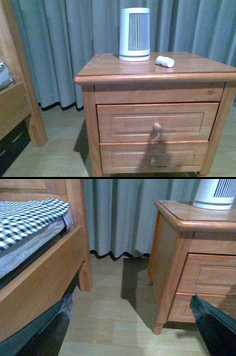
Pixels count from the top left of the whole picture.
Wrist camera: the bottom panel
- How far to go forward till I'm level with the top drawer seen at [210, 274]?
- 0.293 meters
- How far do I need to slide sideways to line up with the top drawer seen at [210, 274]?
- Right: 0.269 meters
